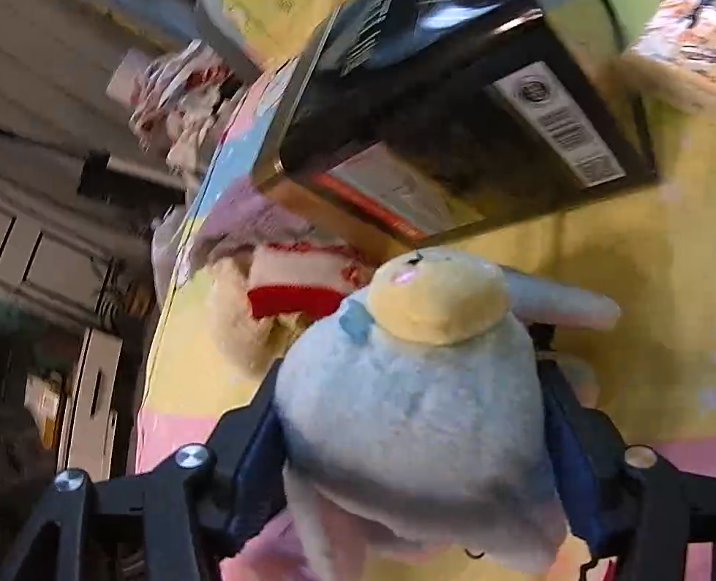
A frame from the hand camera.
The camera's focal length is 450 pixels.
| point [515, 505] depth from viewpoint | 8.9 cm |
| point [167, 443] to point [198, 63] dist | 63.5 cm |
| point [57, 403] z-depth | 185.3 cm |
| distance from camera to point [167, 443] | 40.3 cm |
